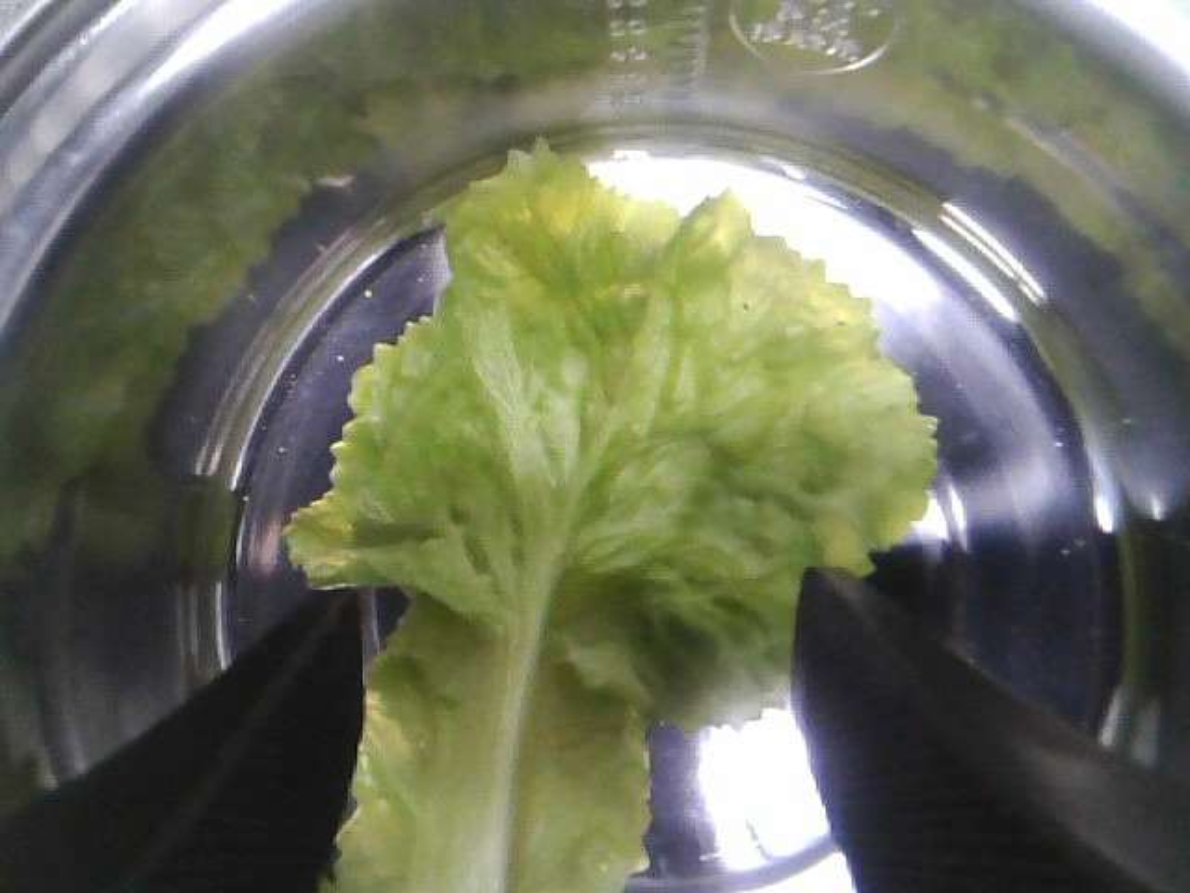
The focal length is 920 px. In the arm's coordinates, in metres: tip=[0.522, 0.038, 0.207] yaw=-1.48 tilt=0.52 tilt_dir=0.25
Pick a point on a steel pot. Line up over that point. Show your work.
Steel pot: pixel (1116, 279)
Spot straight below the gripper: (579, 628)
Offset right in the image ~ 0.078 m
Offset up in the image ~ 0.051 m
Image right, in the arm's axes = (cos(yaw), sin(yaw)) = (cos(-1.48), sin(-1.48)) = (0.091, -0.996)
Image up, in the arm's axes = (-sin(yaw), cos(yaw)) = (0.996, 0.091)
Move = offset right * image right + offset up * image up = 0.078 * (0.091, -0.996) + 0.051 * (0.996, 0.091) = (0.058, -0.073) m
New position = tip + move = (0.522, 0.038) + (0.058, -0.073) = (0.580, -0.035) m
Distance to move = sqrt(0.058**2 + (-0.073)**2) = 0.093 m
Lined up already (within 0.02 m)? 0.093 >= 0.02, so no
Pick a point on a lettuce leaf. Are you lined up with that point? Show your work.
Lettuce leaf: pixel (614, 428)
Spot straight below the gripper: (579, 628)
Offset right in the image ~ 0.005 m
Offset up in the image ~ 0.028 m
Image right, in the arm's axes = (cos(yaw), sin(yaw)) = (cos(-1.48), sin(-1.48)) = (0.091, -0.996)
Image up, in the arm's axes = (-sin(yaw), cos(yaw)) = (0.996, 0.091)
Move = offset right * image right + offset up * image up = 0.005 * (0.091, -0.996) + 0.028 * (0.996, 0.091) = (0.028, -0.002) m
New position = tip + move = (0.522, 0.038) + (0.028, -0.002) = (0.550, 0.036) m
Distance to move = sqrt(0.028**2 + (-0.002)**2) = 0.028 m
Lined up (within 0.02 m)? 0.028 >= 0.02, so no
